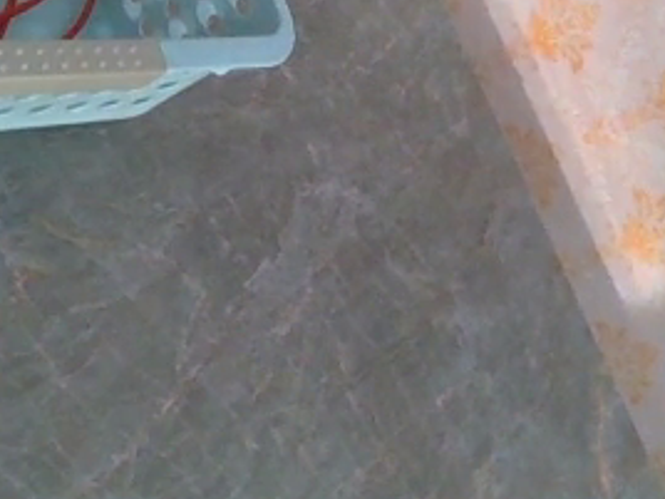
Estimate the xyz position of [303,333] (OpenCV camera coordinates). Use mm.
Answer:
(-12, 34, 411)

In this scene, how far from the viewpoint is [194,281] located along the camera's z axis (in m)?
0.378

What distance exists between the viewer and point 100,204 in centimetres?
35.7

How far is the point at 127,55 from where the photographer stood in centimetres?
27.3

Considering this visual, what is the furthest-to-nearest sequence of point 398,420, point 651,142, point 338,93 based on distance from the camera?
point 651,142
point 338,93
point 398,420

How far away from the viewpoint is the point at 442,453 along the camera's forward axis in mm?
451

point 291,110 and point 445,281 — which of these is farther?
point 445,281

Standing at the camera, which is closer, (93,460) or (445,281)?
(93,460)

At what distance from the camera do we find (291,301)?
413 mm

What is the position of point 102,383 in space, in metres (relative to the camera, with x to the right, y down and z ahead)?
(-0.078, 0.045, 0.336)

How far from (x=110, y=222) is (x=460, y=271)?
0.690 feet

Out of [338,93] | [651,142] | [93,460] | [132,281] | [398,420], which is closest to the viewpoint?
[93,460]

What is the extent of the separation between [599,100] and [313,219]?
0.260m

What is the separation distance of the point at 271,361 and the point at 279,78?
137 millimetres

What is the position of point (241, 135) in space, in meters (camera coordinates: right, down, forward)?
(-0.039, -0.050, 0.423)

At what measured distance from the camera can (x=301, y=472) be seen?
38.7cm

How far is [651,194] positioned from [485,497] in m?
0.244

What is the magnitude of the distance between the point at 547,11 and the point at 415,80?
0.450ft

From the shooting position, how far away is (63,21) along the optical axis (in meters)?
0.365

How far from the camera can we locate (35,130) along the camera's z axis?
347 millimetres

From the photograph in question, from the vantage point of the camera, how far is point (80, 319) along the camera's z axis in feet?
1.105

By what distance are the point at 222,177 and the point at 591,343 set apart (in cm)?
27.4

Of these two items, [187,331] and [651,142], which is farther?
[651,142]
